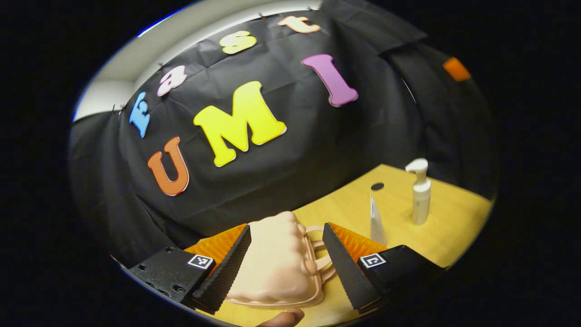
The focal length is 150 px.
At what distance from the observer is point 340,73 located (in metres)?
0.49

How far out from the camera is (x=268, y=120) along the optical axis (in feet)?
1.72

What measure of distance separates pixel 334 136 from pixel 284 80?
1.112ft

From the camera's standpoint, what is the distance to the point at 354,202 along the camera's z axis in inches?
18.27

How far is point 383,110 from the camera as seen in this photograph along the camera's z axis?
1.723 feet

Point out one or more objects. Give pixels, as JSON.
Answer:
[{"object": "light wooden table", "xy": [454, 227]}]

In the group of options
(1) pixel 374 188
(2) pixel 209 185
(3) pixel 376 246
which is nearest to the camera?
(3) pixel 376 246

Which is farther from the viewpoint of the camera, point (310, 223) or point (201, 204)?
point (201, 204)

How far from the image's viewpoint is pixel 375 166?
0.59 m

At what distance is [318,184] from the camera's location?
1.939ft

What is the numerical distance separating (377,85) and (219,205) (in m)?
0.99

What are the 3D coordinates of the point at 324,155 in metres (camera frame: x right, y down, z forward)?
(0.139, -0.044, 0.567)

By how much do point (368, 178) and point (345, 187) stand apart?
0.11 m

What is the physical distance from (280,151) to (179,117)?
54.1 centimetres

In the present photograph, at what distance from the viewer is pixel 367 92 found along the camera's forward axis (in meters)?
0.51

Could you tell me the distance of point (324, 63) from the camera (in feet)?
1.60

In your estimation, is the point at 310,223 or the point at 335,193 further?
the point at 335,193

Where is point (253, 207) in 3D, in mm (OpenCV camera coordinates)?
(-159, 209, 592)
